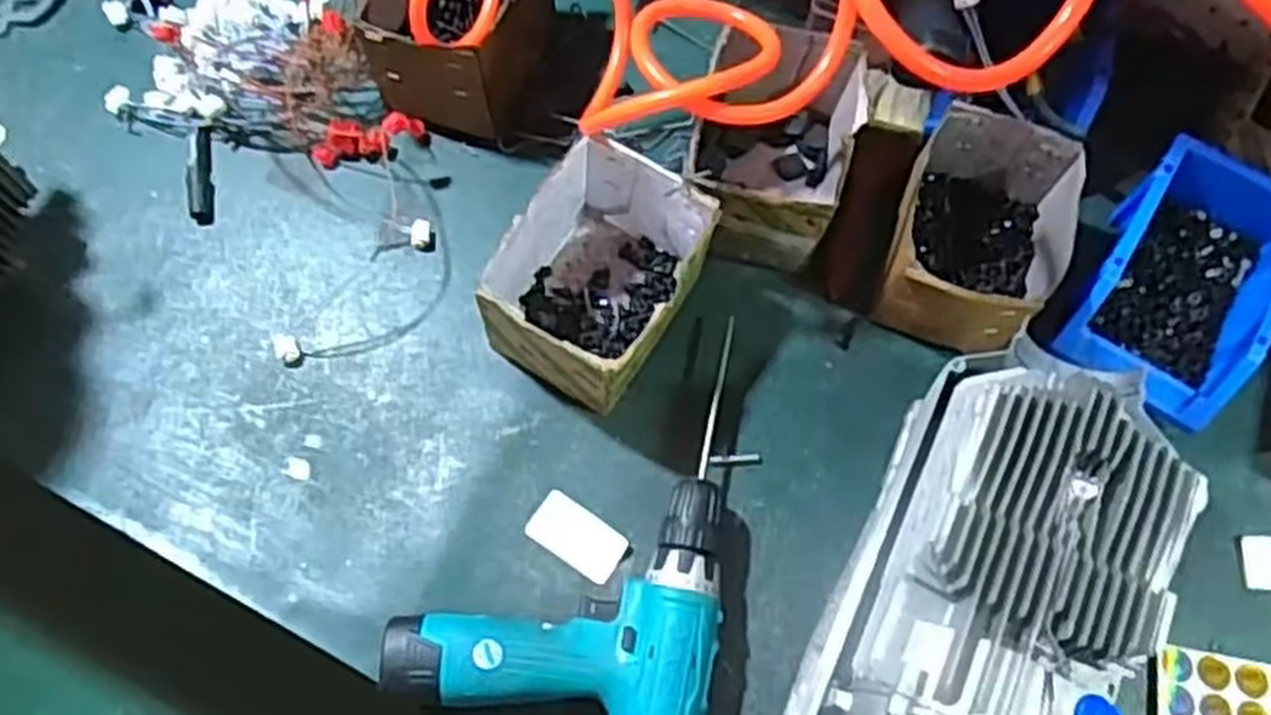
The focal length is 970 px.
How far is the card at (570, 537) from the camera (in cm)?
65.4
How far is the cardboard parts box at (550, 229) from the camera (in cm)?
66.7
